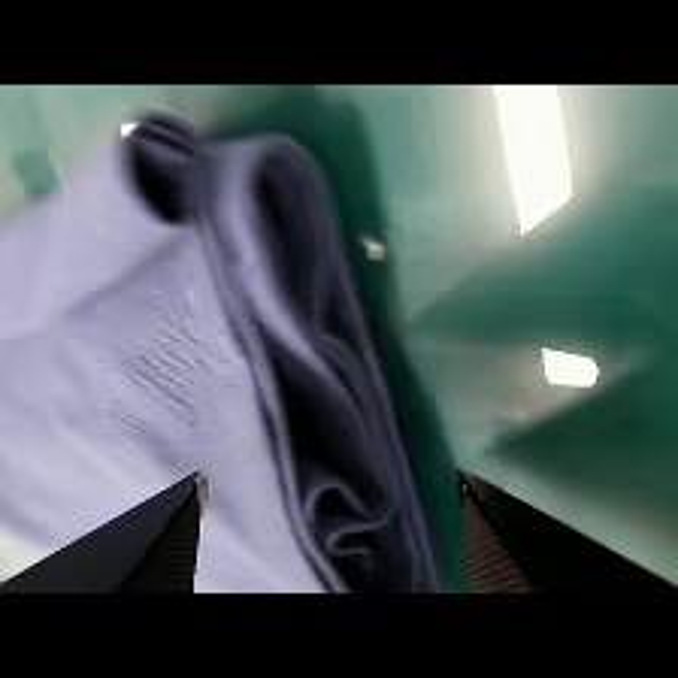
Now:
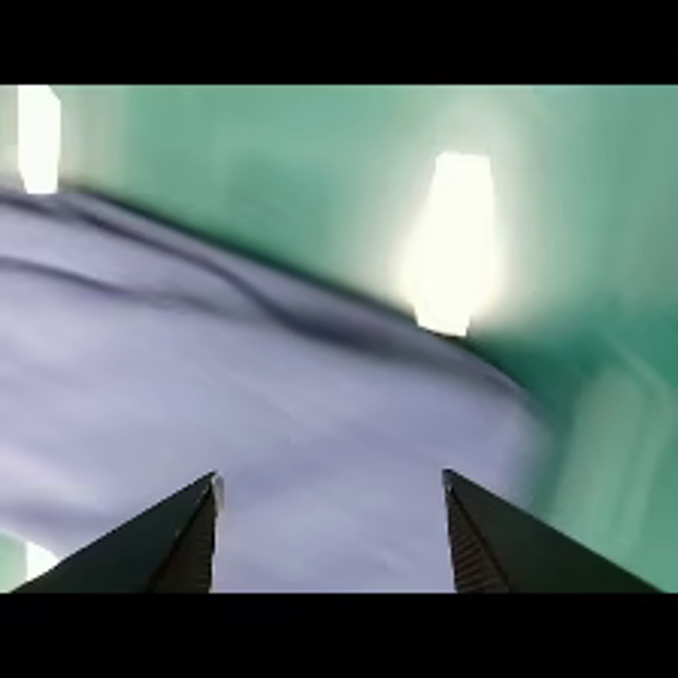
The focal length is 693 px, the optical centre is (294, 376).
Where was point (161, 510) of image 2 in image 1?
on the gripper
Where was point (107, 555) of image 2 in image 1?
on the gripper
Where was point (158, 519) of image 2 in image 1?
on the gripper
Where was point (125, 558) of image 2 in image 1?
on the gripper
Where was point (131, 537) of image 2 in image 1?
on the gripper
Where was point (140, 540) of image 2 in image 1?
on the gripper
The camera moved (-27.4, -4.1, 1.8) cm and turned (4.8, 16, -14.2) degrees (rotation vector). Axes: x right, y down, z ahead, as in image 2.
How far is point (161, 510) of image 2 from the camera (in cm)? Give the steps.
Match in image 1: it moves with the camera, so can't triangulate
Depth by eye ≈ 16.7 cm
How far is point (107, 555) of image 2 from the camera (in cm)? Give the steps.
Match in image 1: it moves with the camera, so can't triangulate
Depth by eye ≈ 14.2 cm
